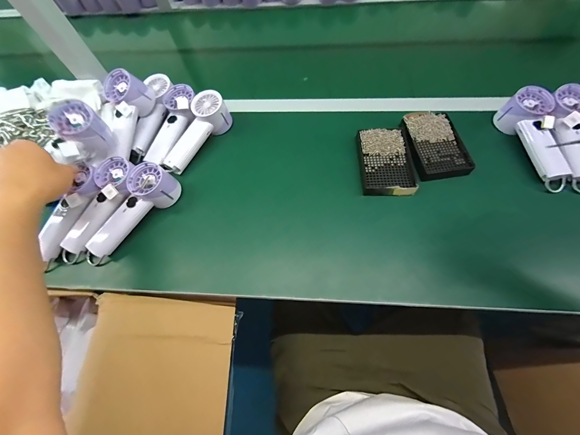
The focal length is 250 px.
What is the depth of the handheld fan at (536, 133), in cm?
44.2
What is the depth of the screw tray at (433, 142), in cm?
47.3
